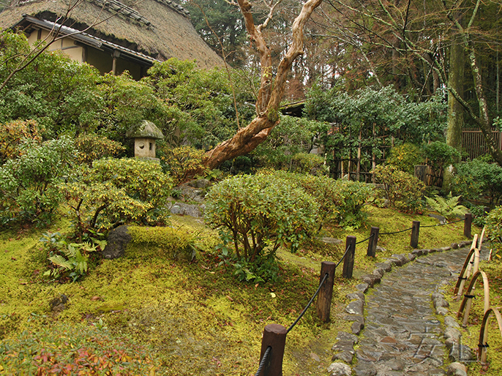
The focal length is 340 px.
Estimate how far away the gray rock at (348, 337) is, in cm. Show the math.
Edges: (337, 335), (358, 339)
True size ~ 22.7 cm
Apparent size = sqrt((358 - 337)**2 + (339 - 335)**2) = 21 px
Distance from the camera = focal length * true size / apparent size = 340 * 22.7 / 21 = 367.5 cm
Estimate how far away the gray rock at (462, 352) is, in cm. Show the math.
Edges: (448, 355), (473, 355)
True size ~ 23.4 cm
Apparent size = 473 - 448 = 25 px
Distance from the camera = focal length * true size / apparent size = 340 * 23.4 / 25 = 318.2 cm
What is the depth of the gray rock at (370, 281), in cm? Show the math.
Edges: (360, 278), (380, 278)
True size ~ 31.1 cm
Apparent size = 380 - 360 = 20 px
Distance from the camera = focal length * true size / apparent size = 340 * 31.1 / 20 = 528.7 cm
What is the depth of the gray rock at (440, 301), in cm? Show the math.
Edges: (433, 303), (448, 303)
True size ~ 21.1 cm
Apparent size = 448 - 433 = 15 px
Distance from the camera = focal length * true size / apparent size = 340 * 21.1 / 15 = 478.3 cm
